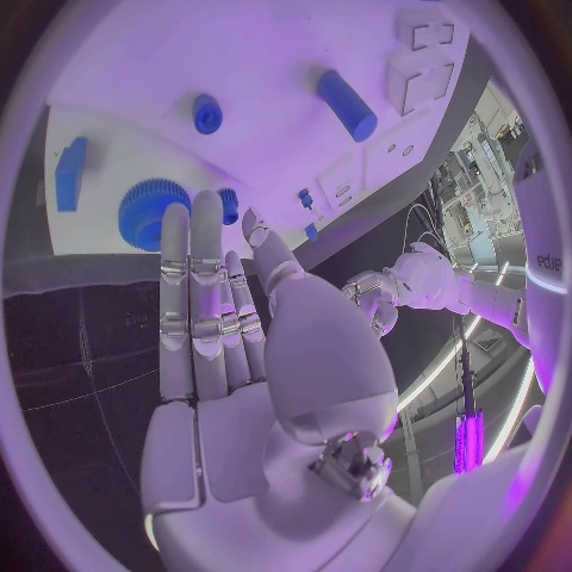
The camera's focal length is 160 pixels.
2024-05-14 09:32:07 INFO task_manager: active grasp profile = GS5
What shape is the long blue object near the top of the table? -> A cylinder.
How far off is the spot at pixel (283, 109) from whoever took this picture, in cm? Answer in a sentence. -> The distance between the camera and the spot at pixel (283, 109) comes out to 7.8 centimeters.
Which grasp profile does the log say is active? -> The active grasp profile is GS5.
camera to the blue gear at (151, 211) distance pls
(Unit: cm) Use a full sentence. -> The blue gear at (151, 211) is at a depth of 8.7 centimeters.
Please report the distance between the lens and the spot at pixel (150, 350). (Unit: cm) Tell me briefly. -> The spot at pixel (150, 350) sits 50.1 centimeters from the camera.
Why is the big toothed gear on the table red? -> It isn't red; it's blue.
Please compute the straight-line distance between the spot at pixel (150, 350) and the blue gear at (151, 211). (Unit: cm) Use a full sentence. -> The real-world distance between the spot at pixel (150, 350) and the blue gear at (151, 211) is approximately 64.8 centimeters.
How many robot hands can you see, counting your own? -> I can see two robot hands.
